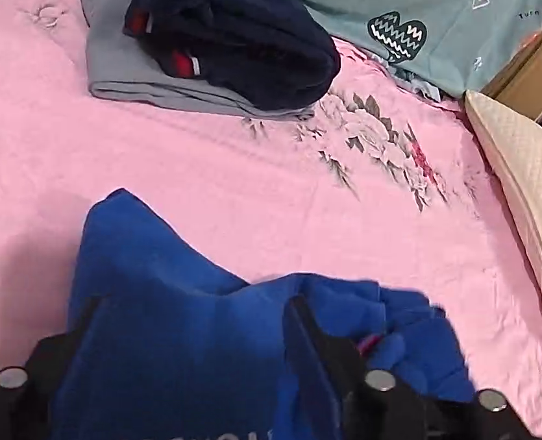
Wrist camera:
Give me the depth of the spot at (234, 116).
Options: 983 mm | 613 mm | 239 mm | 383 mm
383 mm
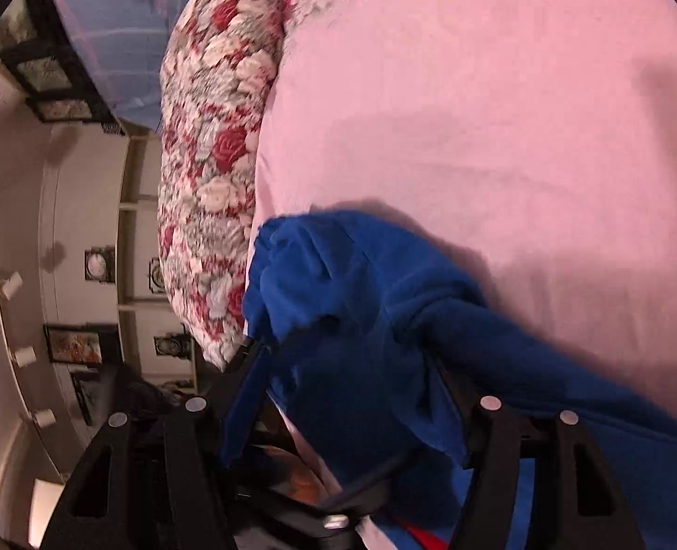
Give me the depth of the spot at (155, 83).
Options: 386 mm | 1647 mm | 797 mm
797 mm
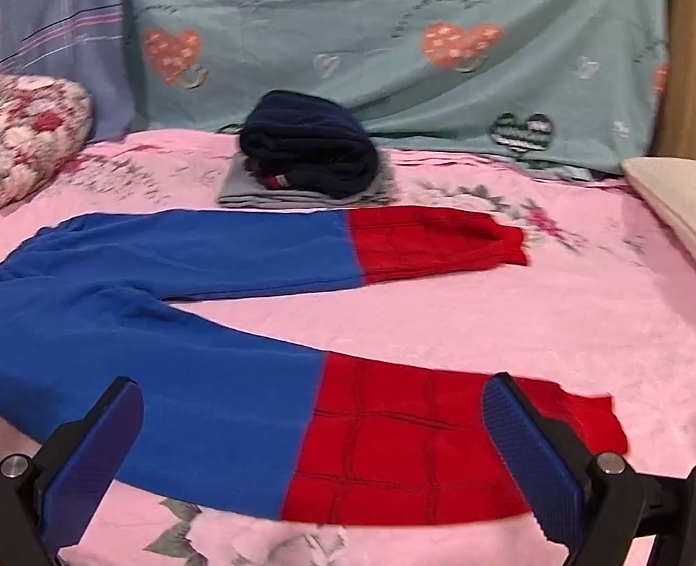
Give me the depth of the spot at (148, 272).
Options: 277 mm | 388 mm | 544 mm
388 mm
